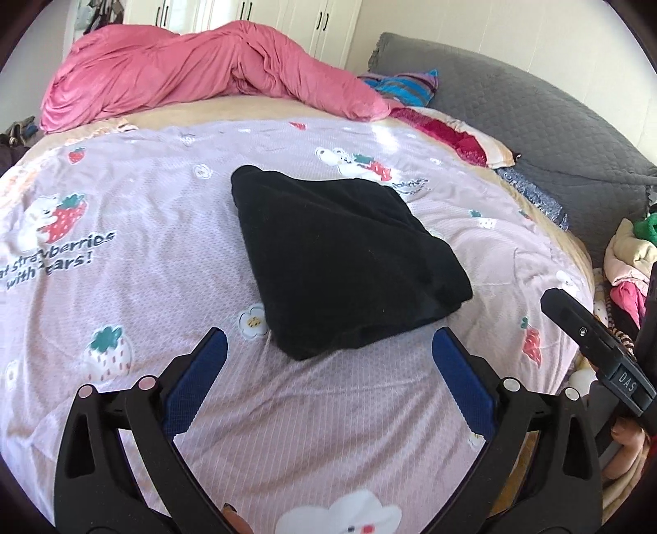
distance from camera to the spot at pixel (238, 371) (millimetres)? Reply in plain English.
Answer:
The depth of the spot at pixel (238, 371) is 173 mm.
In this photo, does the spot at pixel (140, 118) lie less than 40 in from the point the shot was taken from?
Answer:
yes
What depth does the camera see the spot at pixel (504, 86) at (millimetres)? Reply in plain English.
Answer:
The camera is separated from the spot at pixel (504, 86) by 853 mm.
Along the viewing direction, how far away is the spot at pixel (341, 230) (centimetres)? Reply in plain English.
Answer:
In camera coordinates, the spot at pixel (341, 230) has a depth of 22.4 cm.
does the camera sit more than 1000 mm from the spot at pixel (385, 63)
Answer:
yes
